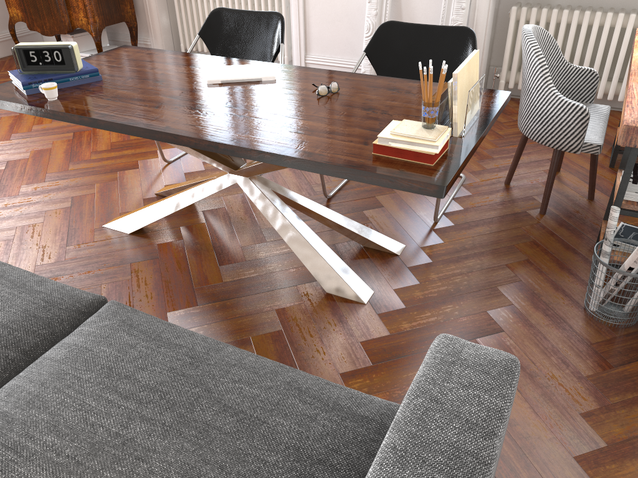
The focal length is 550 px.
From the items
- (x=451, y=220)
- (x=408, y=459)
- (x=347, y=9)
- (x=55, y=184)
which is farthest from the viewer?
(x=347, y=9)

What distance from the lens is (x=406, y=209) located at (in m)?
3.07

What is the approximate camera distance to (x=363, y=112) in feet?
7.27

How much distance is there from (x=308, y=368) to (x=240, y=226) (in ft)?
3.66

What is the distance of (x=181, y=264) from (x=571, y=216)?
2.06m

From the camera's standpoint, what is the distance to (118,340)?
65.2 inches

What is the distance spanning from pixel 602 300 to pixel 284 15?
394cm

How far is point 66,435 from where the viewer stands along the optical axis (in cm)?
137

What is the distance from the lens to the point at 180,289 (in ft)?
8.21

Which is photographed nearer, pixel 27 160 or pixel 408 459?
pixel 408 459

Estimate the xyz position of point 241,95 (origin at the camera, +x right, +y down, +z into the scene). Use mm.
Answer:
(-341, -684, 2426)

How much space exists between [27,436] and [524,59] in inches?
106

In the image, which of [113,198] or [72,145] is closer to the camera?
[113,198]

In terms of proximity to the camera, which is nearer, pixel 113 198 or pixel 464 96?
pixel 464 96

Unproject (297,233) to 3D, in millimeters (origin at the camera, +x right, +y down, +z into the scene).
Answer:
(-98, -79, 2524)

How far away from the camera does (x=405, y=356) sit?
212 cm

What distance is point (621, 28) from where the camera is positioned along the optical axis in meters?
4.15

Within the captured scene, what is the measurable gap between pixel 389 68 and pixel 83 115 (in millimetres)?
1707

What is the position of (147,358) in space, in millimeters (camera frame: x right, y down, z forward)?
(-491, 308, 1587)

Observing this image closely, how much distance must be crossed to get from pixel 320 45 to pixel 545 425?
3987 millimetres

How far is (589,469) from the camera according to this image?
1697 mm

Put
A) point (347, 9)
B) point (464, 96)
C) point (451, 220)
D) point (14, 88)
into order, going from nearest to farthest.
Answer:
1. point (464, 96)
2. point (14, 88)
3. point (451, 220)
4. point (347, 9)

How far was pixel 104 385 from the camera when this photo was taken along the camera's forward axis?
1502 mm
